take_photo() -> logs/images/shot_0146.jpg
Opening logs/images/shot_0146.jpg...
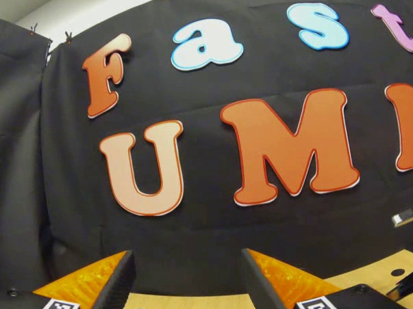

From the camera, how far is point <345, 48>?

The camera is 587 mm from point <345, 48>.

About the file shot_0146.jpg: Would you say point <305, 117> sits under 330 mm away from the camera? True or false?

false

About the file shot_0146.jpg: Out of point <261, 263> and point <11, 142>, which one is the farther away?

point <11, 142>

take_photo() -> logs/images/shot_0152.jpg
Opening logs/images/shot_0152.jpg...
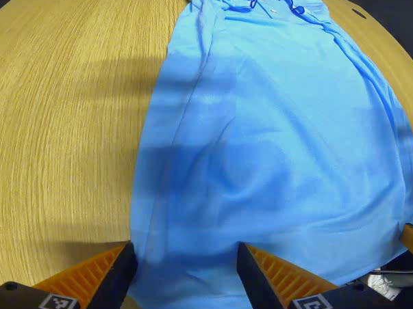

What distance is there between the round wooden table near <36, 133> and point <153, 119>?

Around 108 mm.

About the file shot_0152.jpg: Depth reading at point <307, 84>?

Maybe 213 mm.

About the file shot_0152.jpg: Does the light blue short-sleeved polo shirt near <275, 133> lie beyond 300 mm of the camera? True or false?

false

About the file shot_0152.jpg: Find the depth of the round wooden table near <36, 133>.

Maybe 149 mm.

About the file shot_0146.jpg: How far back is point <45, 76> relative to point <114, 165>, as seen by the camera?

275 mm, approximately.

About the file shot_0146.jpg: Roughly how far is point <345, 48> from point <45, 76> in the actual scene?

About 1539 mm.

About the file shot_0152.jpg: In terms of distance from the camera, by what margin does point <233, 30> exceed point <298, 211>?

Something like 63 mm.

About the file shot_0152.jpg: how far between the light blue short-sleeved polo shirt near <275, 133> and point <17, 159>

Looks like 228 mm.

